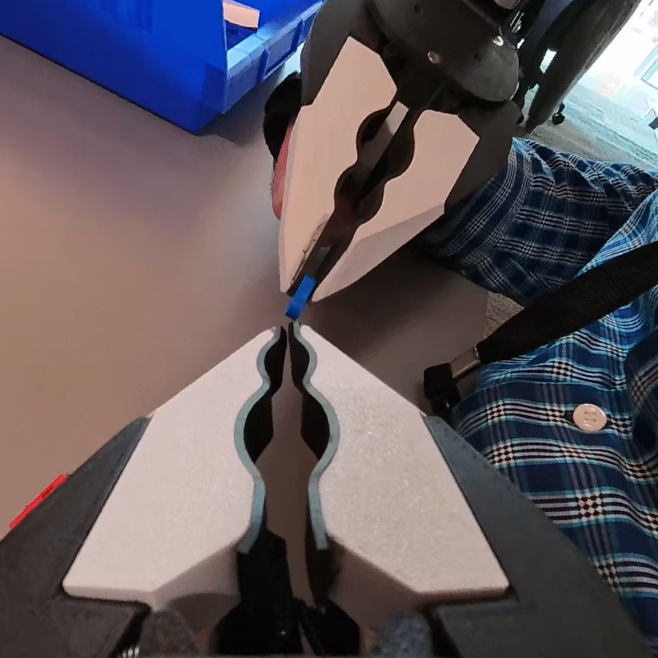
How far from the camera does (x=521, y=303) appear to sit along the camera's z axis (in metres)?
0.369

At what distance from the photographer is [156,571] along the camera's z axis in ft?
0.196

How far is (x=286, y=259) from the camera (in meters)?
0.149

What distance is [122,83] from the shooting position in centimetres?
31.8

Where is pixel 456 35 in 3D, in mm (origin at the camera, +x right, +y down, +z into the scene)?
(49, -115, 205)

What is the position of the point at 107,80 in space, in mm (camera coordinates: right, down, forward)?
(-153, -165, 319)

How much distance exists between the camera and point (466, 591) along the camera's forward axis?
61mm

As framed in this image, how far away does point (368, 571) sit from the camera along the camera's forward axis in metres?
0.063

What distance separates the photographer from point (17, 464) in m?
0.159

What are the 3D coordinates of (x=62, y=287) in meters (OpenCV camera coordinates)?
(-0.131, -0.018, 0.216)

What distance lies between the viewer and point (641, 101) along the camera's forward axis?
404.5 centimetres

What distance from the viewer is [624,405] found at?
0.179 meters
